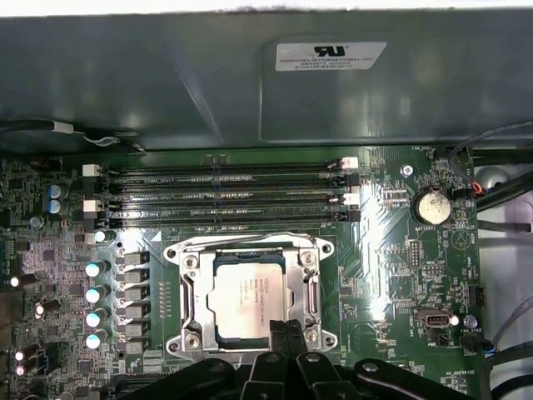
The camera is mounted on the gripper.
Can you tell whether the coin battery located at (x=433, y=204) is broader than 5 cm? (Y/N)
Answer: N.
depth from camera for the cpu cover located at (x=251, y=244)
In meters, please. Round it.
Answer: About 0.20 m.
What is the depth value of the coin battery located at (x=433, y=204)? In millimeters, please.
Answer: About 199 mm.
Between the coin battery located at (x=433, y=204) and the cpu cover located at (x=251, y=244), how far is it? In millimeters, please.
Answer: About 113 mm.
